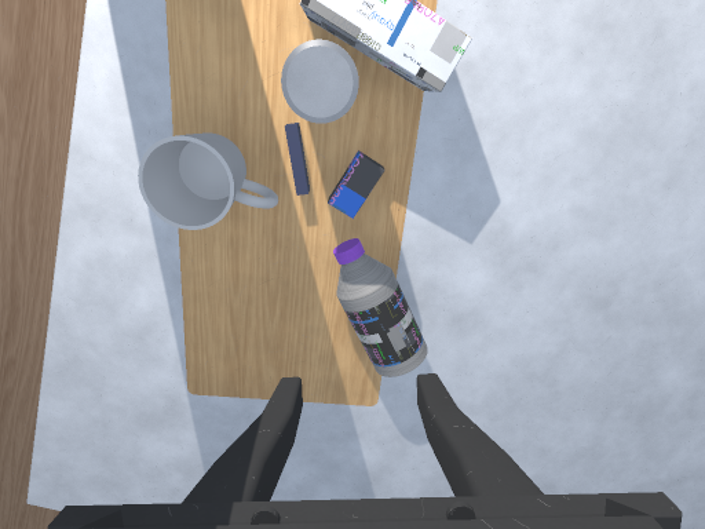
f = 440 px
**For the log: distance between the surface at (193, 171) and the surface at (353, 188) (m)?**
0.16

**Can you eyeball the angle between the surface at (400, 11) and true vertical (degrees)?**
90

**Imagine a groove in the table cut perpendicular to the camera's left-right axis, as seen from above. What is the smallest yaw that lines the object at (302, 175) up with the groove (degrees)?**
5

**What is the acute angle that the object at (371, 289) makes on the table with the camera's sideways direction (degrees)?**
65

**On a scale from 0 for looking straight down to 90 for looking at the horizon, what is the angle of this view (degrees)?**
23

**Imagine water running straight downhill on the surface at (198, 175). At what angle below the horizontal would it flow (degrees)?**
0

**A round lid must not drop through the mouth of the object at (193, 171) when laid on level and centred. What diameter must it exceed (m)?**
0.07

